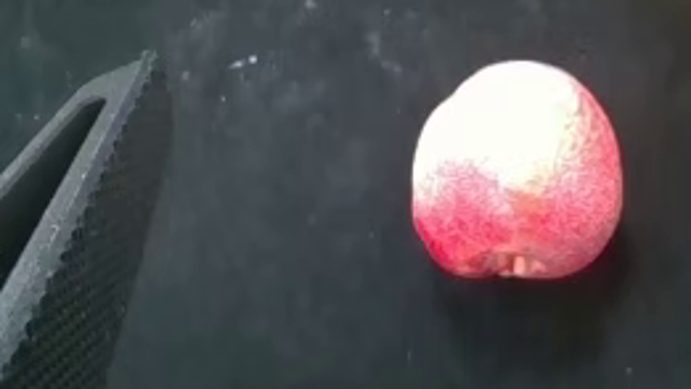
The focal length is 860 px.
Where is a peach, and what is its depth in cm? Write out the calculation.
Pixel: (514, 162)
Opposite edges: (517, 62), (517, 276)
Size in the image = 276 - 62 = 214 px
Physical size: about 6.8 cm
Distance from the camera = focal length * physical size / size in the image = 860 * 6.8 / 214 = 27.3 cm
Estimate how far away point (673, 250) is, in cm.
30.0
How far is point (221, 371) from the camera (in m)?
0.31
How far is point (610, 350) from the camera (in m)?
0.29
